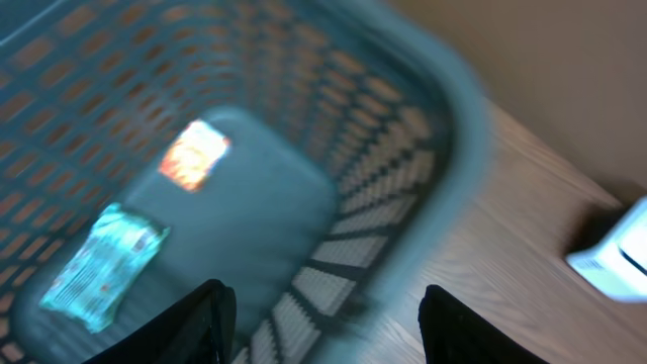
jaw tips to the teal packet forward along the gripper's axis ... 20.1 cm.
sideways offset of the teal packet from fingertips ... Left 24.6 cm.
